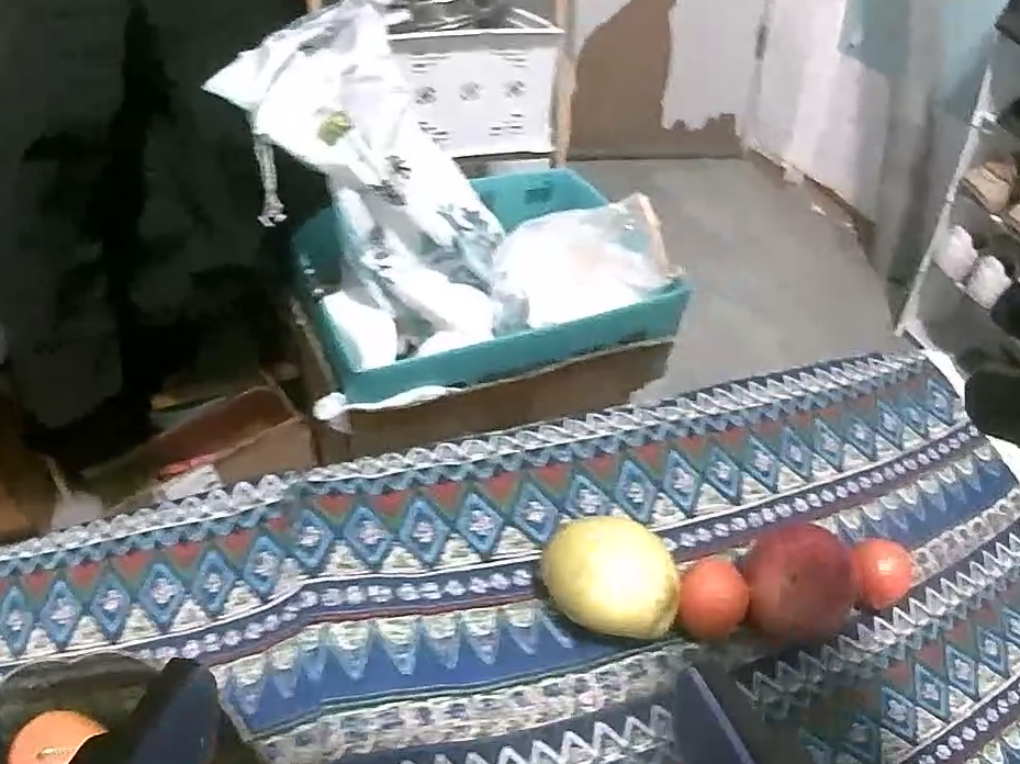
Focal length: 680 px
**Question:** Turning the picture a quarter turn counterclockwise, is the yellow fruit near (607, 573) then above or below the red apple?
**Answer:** below

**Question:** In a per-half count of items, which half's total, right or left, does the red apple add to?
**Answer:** right

